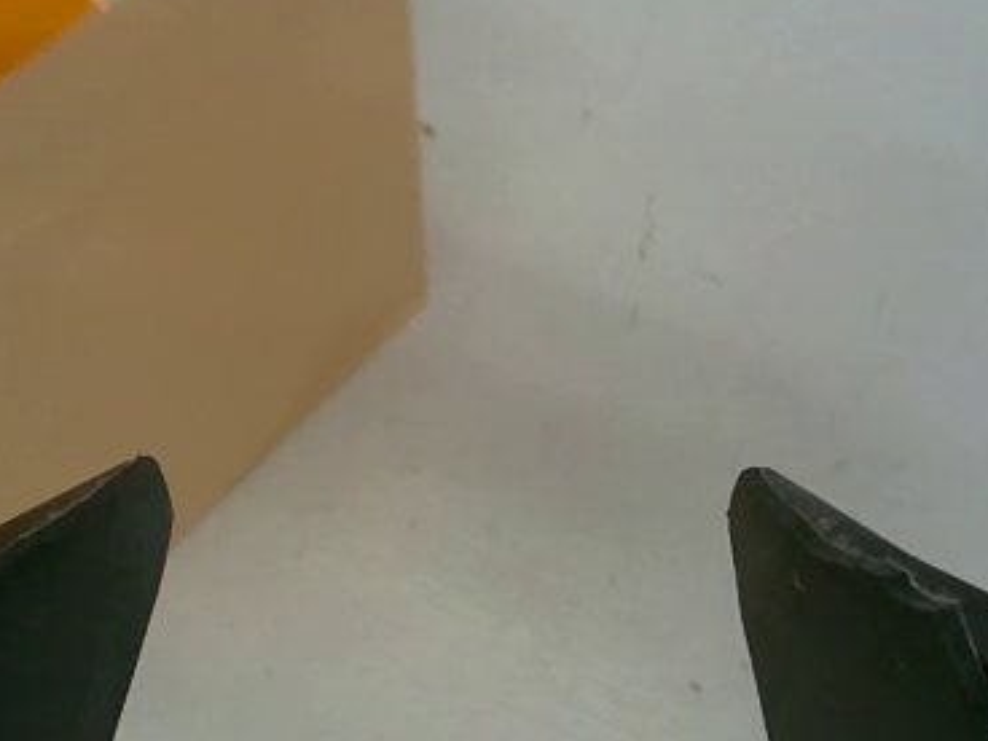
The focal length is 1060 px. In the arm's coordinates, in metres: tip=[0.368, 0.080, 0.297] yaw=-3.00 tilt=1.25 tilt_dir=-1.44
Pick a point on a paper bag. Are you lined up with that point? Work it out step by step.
Paper bag: pixel (149, 248)
Where the gripper would land if it went straight down: (459, 669)
Offset right in the picture ≈ -0.075 m
Offset up in the picture ≈ 0.078 m
Picture right, in the arm's axes = (cos(yaw), sin(yaw)) = (cos(-3.00), sin(-3.00)) = (-0.990, -0.141)
Picture up, in the arm's axes = (-sin(yaw), cos(yaw)) = (0.141, -0.990)
Move = offset right × picture right + offset up × picture up = -0.075 × (-0.990, -0.141) + 0.078 × (0.141, -0.990) = (0.085, -0.067) m
Goal = tip + move = (0.368, 0.080) + (0.085, -0.067) = (0.453, 0.013) m
Distance to move = √(0.085² + (-0.067)²) = 0.108 m
Lined up (within 0.02 m)? 0.108 ≥ 0.02, so no
